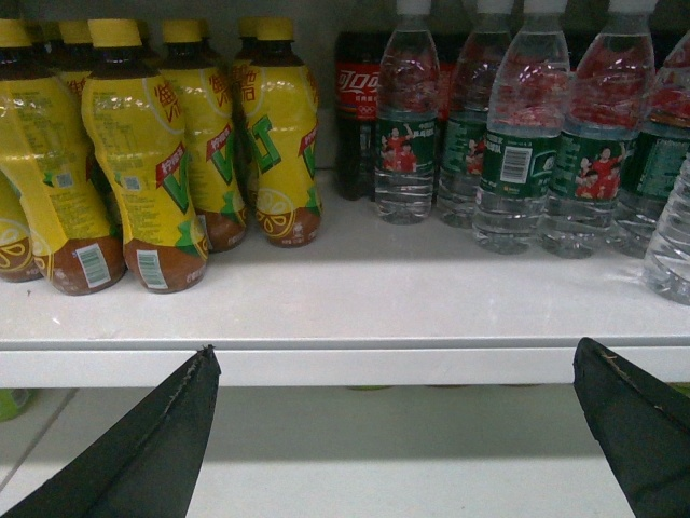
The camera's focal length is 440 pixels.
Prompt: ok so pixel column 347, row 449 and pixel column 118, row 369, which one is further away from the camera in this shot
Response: I'd go with pixel column 347, row 449.

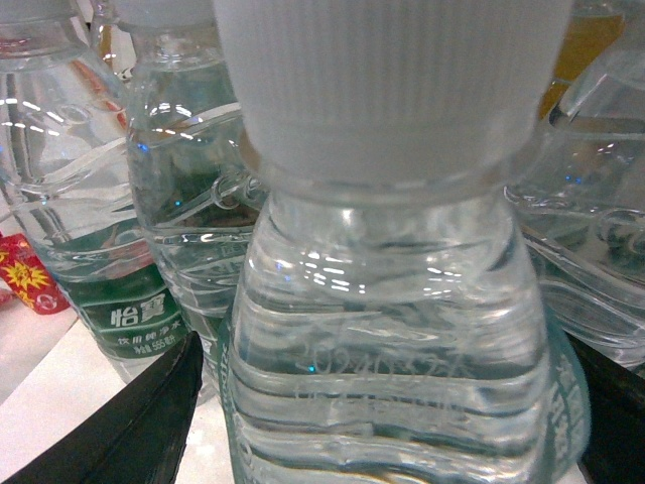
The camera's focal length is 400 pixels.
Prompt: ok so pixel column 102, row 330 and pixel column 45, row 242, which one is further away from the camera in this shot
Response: I'd go with pixel column 102, row 330.

